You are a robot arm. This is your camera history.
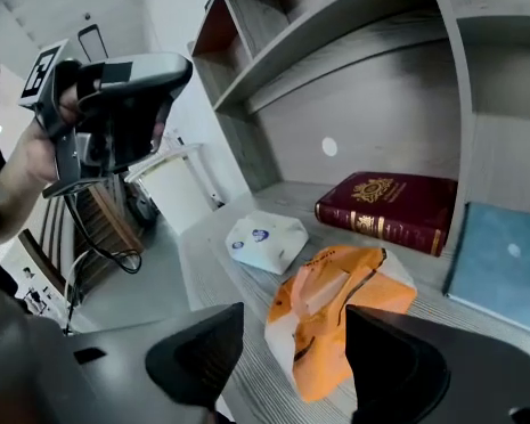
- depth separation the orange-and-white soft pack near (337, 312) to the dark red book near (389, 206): 100 millimetres.
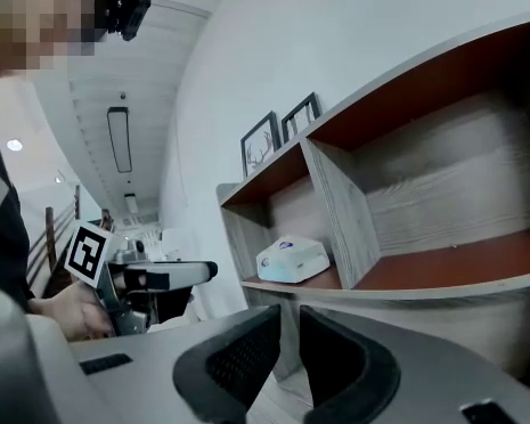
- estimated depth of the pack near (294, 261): 283 millimetres.
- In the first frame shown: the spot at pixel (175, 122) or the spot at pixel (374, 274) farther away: The spot at pixel (175, 122).
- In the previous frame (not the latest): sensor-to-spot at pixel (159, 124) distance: 161 millimetres.
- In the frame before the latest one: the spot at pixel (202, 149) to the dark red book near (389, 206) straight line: 1592 millimetres.
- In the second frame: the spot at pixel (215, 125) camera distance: 761 millimetres.
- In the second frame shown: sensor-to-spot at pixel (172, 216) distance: 2143 millimetres.
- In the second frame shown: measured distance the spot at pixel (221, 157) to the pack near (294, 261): 597 millimetres.
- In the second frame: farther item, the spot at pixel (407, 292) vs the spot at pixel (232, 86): The spot at pixel (232, 86).
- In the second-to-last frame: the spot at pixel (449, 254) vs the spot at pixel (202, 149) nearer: The spot at pixel (449, 254).
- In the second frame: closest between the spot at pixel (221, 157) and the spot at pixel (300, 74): The spot at pixel (300, 74).
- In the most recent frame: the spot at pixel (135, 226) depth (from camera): 3969 millimetres.
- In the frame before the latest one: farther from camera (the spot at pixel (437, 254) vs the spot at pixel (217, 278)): The spot at pixel (217, 278).
